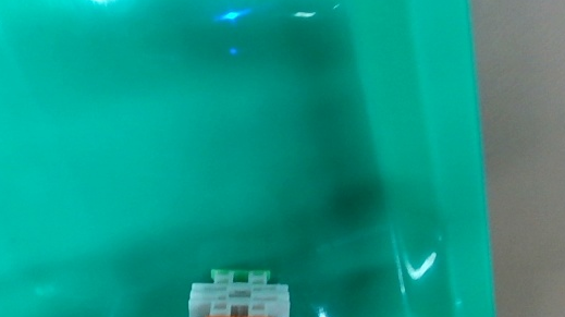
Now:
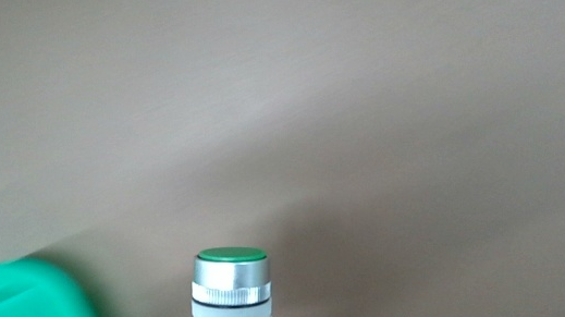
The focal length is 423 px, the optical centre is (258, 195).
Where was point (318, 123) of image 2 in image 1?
out of view
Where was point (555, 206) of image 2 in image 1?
out of view
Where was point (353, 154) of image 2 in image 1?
out of view
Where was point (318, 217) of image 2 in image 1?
out of view
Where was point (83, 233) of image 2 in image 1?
out of view
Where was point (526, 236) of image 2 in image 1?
out of view
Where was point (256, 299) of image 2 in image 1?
moved
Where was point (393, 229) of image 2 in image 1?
out of view
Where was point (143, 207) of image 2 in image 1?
out of view
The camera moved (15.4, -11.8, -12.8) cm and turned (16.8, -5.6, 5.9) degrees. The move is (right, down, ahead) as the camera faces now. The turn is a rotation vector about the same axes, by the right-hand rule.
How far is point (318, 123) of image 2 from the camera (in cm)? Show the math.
In image 1: out of view, so can't triangulate
Estimated depth ≈ 24.0 cm
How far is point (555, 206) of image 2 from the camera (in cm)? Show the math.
In image 1: out of view, so can't triangulate
Estimated depth ≈ 24.1 cm
